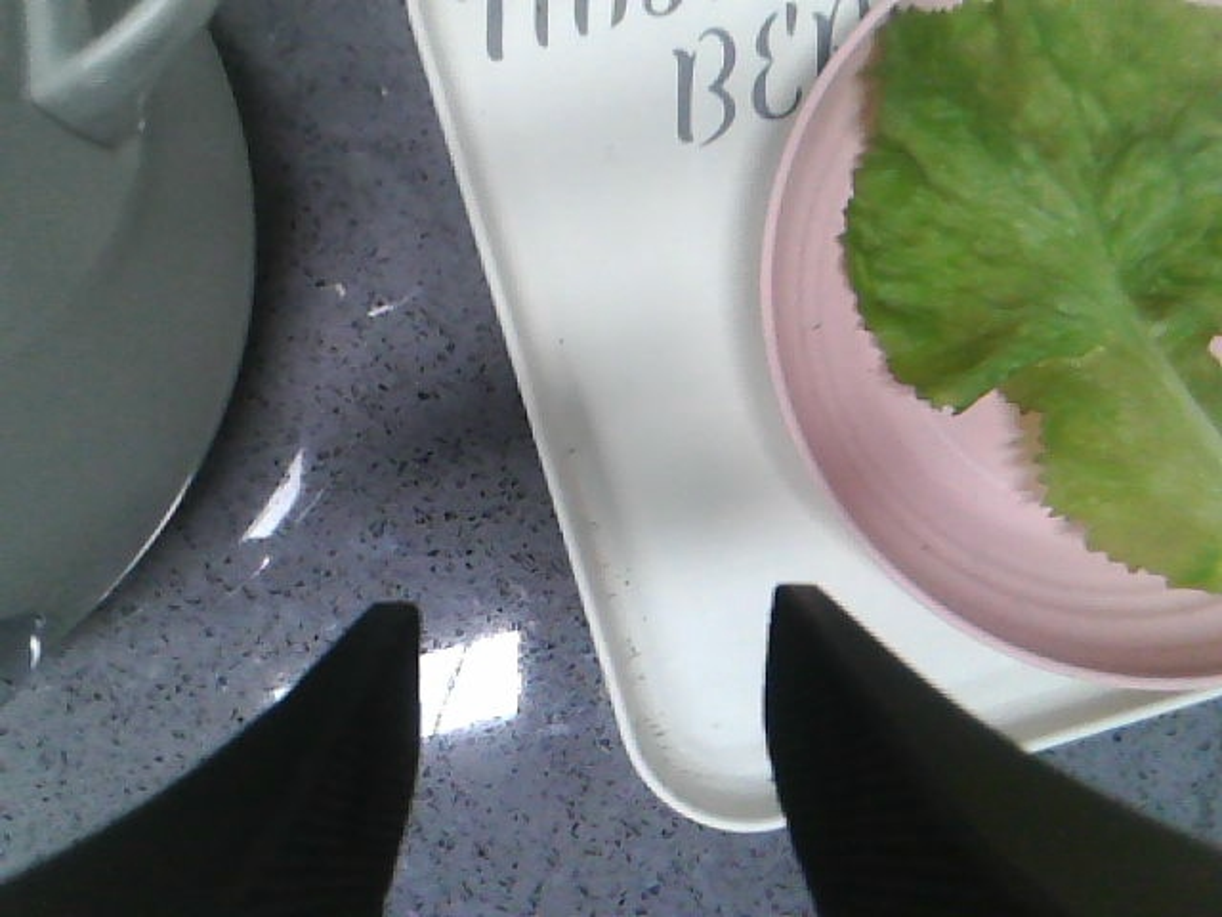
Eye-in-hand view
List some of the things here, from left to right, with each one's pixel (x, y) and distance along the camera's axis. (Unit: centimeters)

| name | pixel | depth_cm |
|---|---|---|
| gray pot | [126, 245] | 17.1 |
| white tray | [615, 161] | 26.0 |
| pink plate | [946, 505] | 24.9 |
| green lettuce leaf | [1035, 207] | 23.1 |

